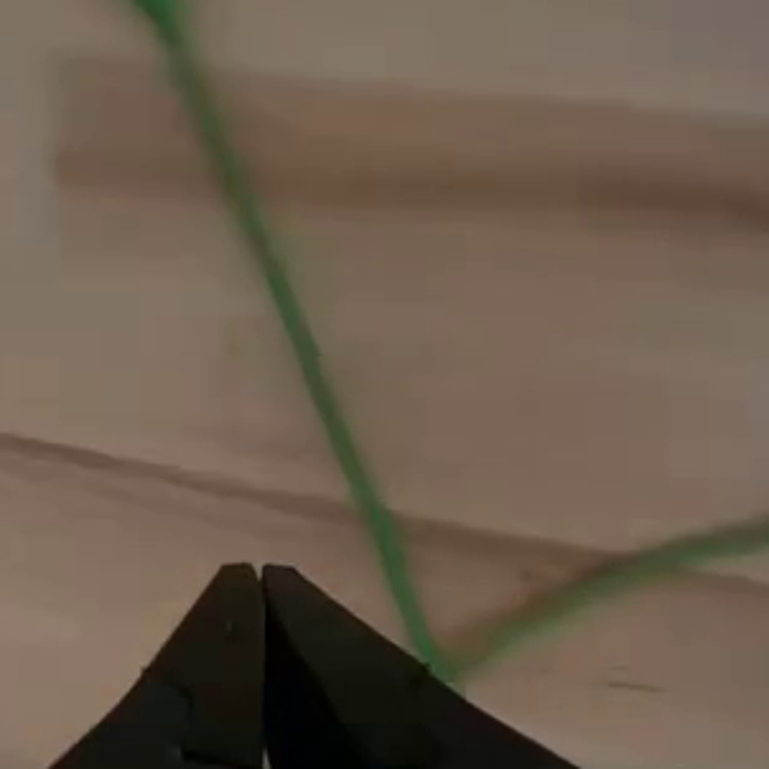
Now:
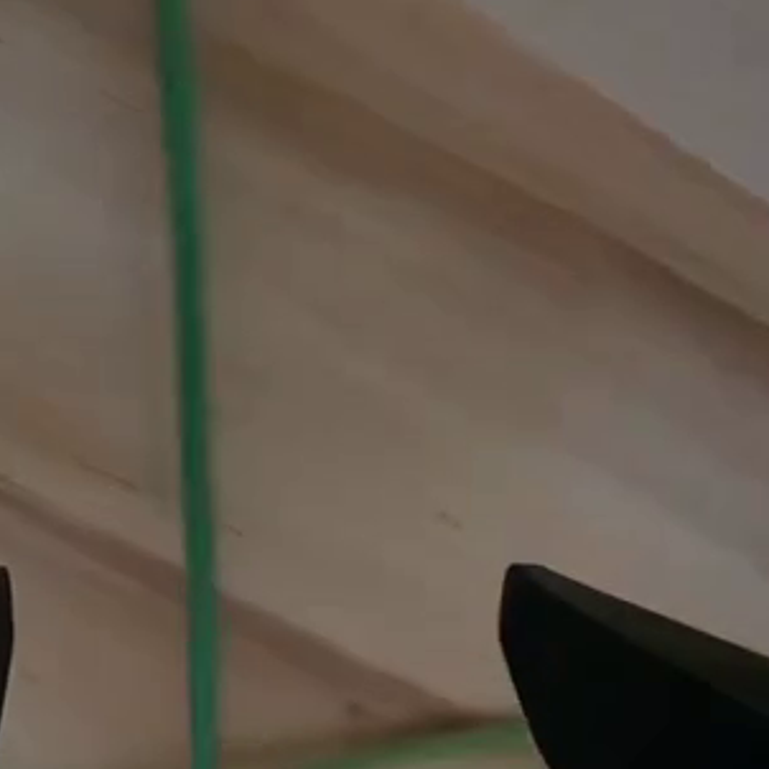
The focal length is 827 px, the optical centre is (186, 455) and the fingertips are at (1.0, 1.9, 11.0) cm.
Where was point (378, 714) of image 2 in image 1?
[546, 575]
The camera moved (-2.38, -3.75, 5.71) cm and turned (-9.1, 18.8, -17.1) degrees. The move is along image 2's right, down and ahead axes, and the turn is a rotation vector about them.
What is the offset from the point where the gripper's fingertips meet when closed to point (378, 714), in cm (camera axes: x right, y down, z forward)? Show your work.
Same point in image 1: (546, 575)
Lens distortion: small
Without the rotation = (546, 575) rotated by (9.1, -18.8, 17.1) degrees = (227, 493)
Parallax in y = 493 - 714 = -221 px
Pixels from centre = 493 - 455 = 38 px
Depth = (focal length * move down - pixels from centre * move ahead) / parallax = (827 * (-3.75) - 38 * 5.71) / (-221) = (-3101.25 - 216.98) / (-221) = -3318.23 / (-221) = 15.0 cm
Right of the camera = (x - centre x) * depth / focal length = (378 - 186) * 15.0 / 827 = 3.5 cm
Down from the camera = (y - centre y) * depth / focal length = (714 - 455) * 15.0 / 827 = 4.7 cm
From the fingertips = (right, down, depth) - fingertips = (3.5, 4.7, 15.0) - (1.0, 1.9, 11.0) = (2.5, 2.8, 4.0) cm
Between the fingers? no
